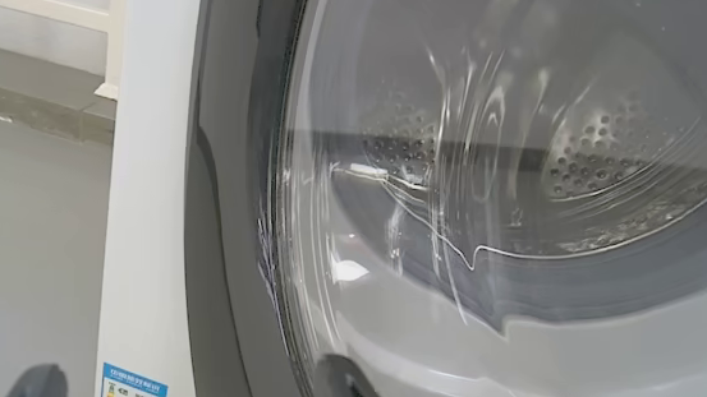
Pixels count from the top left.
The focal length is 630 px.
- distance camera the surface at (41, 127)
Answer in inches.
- Approximately 45.2 inches.
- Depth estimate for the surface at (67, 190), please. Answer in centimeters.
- It's roughly 98.7 centimeters from the lens.
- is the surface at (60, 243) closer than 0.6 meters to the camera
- No.
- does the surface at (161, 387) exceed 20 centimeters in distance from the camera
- Yes.
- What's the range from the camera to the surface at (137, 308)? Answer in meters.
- Roughly 0.483 meters.
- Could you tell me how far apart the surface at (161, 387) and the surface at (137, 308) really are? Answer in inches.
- Somewhere around 3.2 inches.
